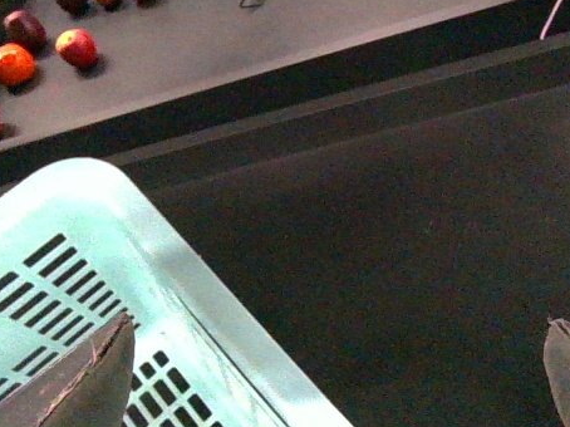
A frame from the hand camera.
> Operator question: how far should I jog the arm left/right and up/down to center on the basket @ 226,425 (m)?
left 0.063 meters and down 0.253 meters
> Is the basket @ 226,425 still farther away than 0.08 meters along the line the tool tip is pointing?
yes
